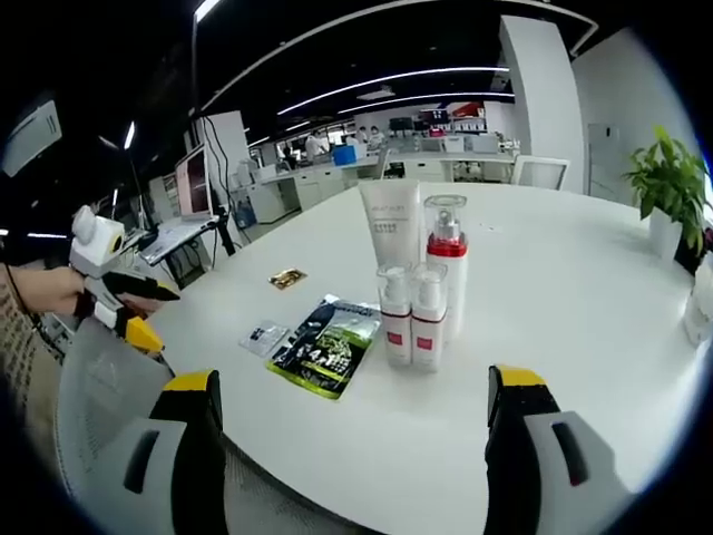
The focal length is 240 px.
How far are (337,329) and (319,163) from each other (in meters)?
4.247

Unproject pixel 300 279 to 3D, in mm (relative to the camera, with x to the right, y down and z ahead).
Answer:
(-108, 24, 468)

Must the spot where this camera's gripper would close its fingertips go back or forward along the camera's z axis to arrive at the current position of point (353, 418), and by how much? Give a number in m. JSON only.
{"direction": "forward", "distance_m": 0.071}

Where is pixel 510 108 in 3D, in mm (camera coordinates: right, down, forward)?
(3397, -3424, 3317)

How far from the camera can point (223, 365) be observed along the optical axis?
288mm

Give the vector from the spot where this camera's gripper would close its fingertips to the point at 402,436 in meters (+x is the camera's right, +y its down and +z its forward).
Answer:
(0.034, 0.100, 0.044)

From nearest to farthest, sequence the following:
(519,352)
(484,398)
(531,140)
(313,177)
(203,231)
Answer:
(484,398), (519,352), (203,231), (531,140), (313,177)

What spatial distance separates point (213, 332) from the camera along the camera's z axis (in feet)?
1.178

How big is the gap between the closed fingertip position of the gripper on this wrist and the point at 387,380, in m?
0.128

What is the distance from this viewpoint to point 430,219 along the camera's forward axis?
0.674ft

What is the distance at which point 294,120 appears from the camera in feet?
15.947

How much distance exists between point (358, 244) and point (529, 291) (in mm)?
390

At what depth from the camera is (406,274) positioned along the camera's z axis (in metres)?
0.191

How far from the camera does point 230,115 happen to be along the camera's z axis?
12.047ft

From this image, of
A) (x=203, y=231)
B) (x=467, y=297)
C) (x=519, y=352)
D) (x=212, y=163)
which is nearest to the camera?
(x=519, y=352)

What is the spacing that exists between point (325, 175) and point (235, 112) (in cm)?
318.4

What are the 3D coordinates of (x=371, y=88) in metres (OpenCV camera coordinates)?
(0.429, -4.216, 4.352)

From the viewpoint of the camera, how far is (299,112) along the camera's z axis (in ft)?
15.564

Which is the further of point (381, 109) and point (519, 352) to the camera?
point (381, 109)

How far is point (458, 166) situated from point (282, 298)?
4.712 metres

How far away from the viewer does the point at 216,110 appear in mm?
3505

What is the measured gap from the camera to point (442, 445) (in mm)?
153

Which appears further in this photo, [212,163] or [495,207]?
[212,163]

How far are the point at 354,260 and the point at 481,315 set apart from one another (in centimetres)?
28.8

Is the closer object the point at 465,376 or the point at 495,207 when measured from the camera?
the point at 465,376

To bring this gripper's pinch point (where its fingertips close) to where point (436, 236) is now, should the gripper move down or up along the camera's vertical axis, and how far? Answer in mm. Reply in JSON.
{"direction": "up", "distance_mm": 84}

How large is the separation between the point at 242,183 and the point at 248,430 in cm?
432.9
